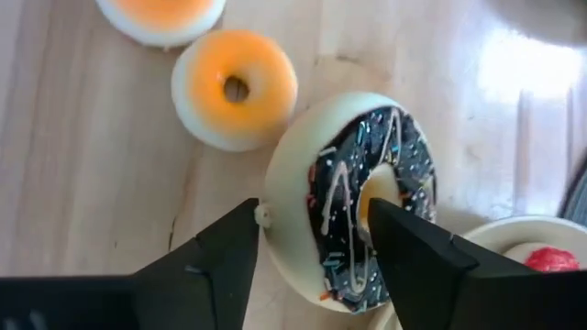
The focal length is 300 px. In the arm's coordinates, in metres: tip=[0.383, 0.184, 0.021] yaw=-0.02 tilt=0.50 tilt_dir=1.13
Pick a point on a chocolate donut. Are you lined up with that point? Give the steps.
Chocolate donut: pixel (341, 210)
Where the gripper would land: (320, 214)
Offset right in the image ≈ 0.004 m
Offset up in the image ≈ 0.002 m
Image right, in the arm's axes = (cos(yaw), sin(yaw)) = (cos(-0.02), sin(-0.02)) = (1.000, -0.020)
Image up, in the arm's axes = (-sin(yaw), cos(yaw)) = (0.020, 1.000)
Move = offset right · image right + offset up · image up = 0.004 · (1.000, -0.020) + 0.002 · (0.020, 1.000) = (0.004, 0.002) m
Goal = tip + move = (0.383, 0.184) + (0.004, 0.002) = (0.387, 0.186) m
Length of the move = √(0.004² + 0.002²) = 0.004 m
Lined up (within 0.02 m)? 0.004 < 0.02, so yes
